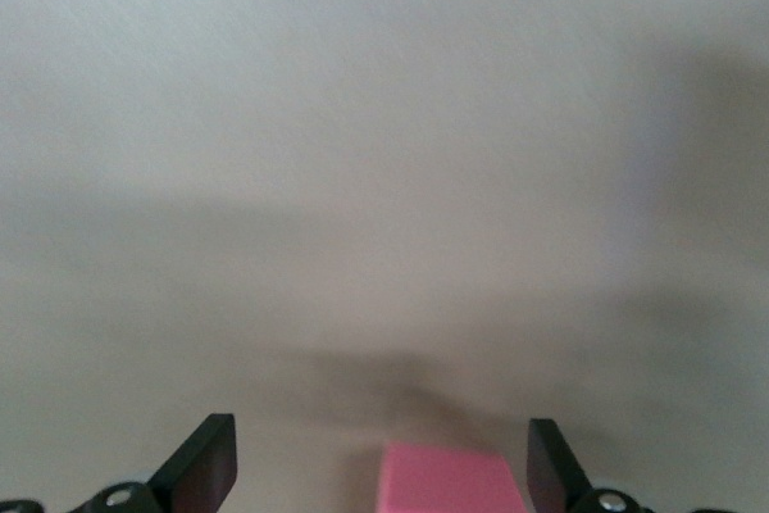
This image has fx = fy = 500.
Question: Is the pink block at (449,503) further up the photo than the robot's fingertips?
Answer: No.

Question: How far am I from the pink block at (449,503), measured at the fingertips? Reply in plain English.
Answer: Right now, the pink block at (449,503) is 5.4 centimeters from the gripper tips.

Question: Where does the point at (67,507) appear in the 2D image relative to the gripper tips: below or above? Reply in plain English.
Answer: In the 2D image, the point at (67,507) is below the gripper tips.

